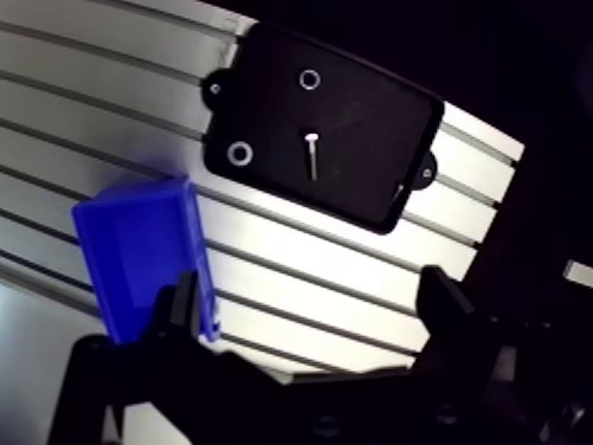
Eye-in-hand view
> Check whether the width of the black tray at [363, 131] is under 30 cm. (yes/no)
Yes
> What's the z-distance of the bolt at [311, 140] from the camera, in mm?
408 mm
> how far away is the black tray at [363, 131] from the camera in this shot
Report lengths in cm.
41 cm
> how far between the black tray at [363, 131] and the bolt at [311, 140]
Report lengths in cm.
5 cm
